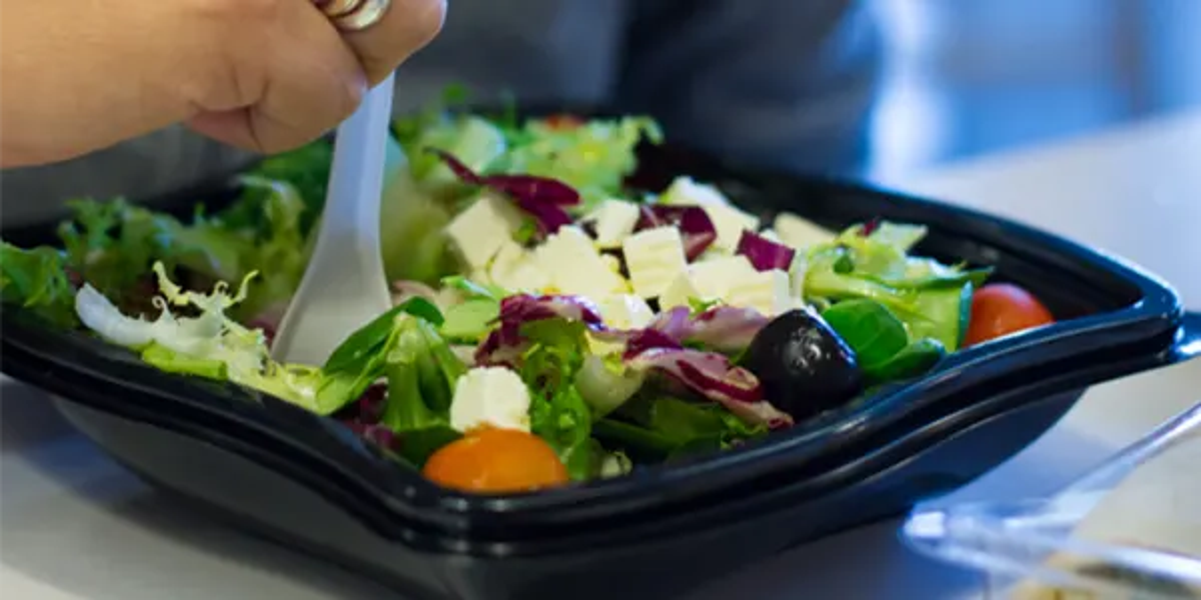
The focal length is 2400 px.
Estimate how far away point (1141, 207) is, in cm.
80.3
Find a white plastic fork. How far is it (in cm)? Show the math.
Position in the image: (345, 243)
Endpoints: (315, 365), (385, 81)
Size in pixels = √((385 − 315)² + (365 − 81)²) = 292 px
Actual size ≈ 7.1 cm
Distance from the camera = focal length × actual size / size in pixels = 2400 × 7.1 / 292 = 58.4 cm
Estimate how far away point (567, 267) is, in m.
0.590
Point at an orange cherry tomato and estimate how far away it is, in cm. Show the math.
Position in the image: (497, 463)
Endpoints: (427, 463), (561, 463)
Size in pixels = 561 − 427 = 134 px
Actual size ≈ 2.7 cm
Distance from the camera = focal length × actual size / size in pixels = 2400 × 2.7 / 134 = 48.4 cm
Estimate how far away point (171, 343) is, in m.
0.535
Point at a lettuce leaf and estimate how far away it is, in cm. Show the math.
Position in the image: (201, 341)
Endpoints: (77, 295), (331, 411)
Size in pixels = √((331 − 77)² + (411 − 295)²) = 279 px
Actual size ≈ 6.3 cm
Distance from the camera = focal length × actual size / size in pixels = 2400 × 6.3 / 279 = 54.2 cm
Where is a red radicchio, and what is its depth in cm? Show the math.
Position in the image: (715, 383)
Endpoints: (643, 351), (791, 419)
Size in pixels = √((791 − 643)² + (419 − 351)²) = 163 px
Actual size ≈ 3.5 cm
Distance from the camera = focal length × actual size / size in pixels = 2400 × 3.5 / 163 = 51.5 cm
